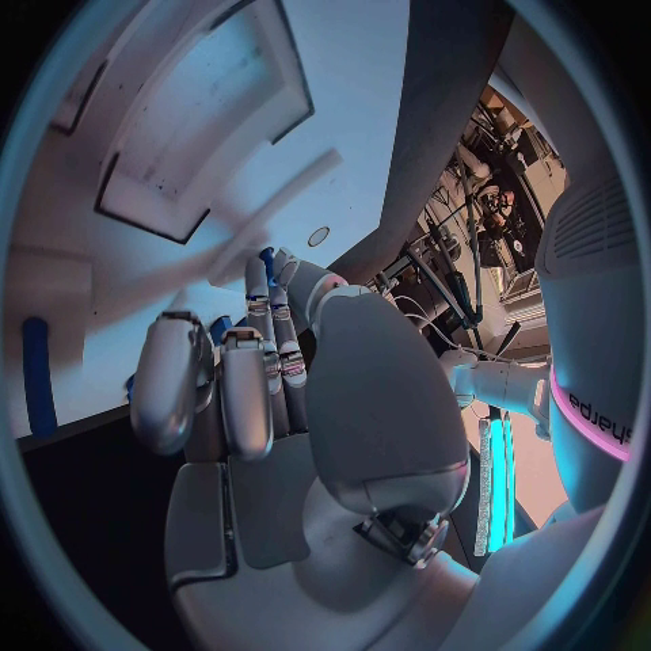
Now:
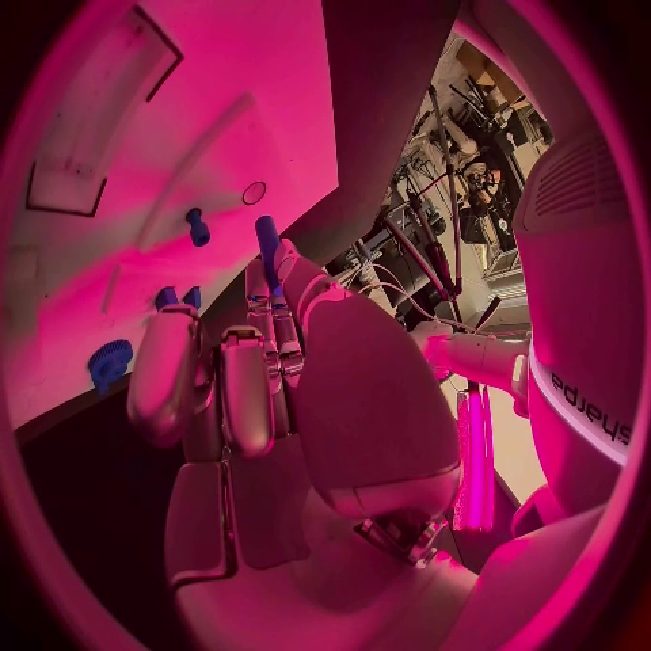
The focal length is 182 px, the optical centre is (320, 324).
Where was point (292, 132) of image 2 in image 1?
[356, 183]
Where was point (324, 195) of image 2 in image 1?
[366, 235]
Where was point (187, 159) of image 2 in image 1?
[273, 199]
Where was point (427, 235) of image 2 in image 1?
[448, 263]
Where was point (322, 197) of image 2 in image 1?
[363, 236]
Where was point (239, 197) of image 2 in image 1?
[306, 240]
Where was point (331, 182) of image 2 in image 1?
[374, 223]
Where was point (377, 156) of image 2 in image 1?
[412, 198]
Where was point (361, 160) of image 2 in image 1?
[400, 203]
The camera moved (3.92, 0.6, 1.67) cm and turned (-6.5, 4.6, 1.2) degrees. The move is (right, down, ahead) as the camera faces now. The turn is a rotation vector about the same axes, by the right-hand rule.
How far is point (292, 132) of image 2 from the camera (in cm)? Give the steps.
In image 1: (356, 183)
Lens distortion: too large to triangulate
Depth ≈ 10.8 cm
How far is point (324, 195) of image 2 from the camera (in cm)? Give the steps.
In image 1: (366, 235)
Lens distortion: too large to triangulate
Depth ≈ 22.7 cm
